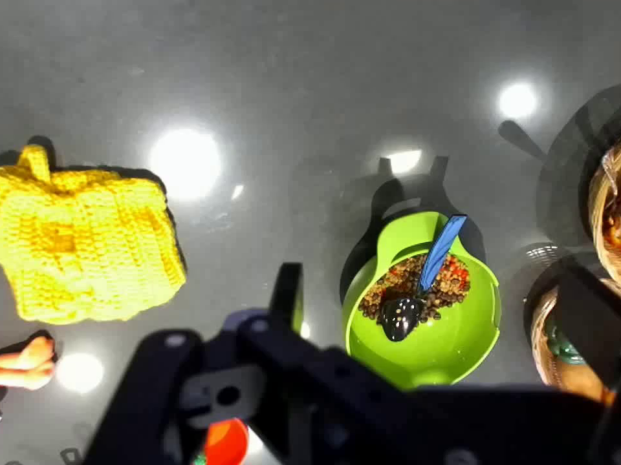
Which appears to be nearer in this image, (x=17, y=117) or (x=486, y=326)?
(x=17, y=117)

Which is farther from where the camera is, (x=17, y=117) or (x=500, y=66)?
(x=500, y=66)

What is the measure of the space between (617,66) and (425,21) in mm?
247

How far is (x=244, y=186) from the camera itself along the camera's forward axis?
0.516 m

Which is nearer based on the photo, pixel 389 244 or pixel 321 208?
pixel 389 244

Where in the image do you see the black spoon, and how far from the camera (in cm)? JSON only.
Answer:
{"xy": [402, 318], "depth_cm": 57.0}

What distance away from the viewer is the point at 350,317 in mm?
500

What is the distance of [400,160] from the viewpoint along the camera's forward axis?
1.745 ft

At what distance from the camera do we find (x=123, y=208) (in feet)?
1.627

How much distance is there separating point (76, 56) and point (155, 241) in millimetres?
188

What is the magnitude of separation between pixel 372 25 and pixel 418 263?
26.9 centimetres

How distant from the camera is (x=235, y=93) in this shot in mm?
478

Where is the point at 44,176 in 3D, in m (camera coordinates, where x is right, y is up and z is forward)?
(-0.251, 0.053, 0.471)

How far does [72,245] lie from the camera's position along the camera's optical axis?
0.483 meters

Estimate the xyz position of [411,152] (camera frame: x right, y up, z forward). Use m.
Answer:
(0.114, 0.091, 0.530)

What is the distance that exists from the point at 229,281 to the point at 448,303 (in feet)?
0.900

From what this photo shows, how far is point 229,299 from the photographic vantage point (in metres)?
0.566

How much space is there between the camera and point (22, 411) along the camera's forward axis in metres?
0.582
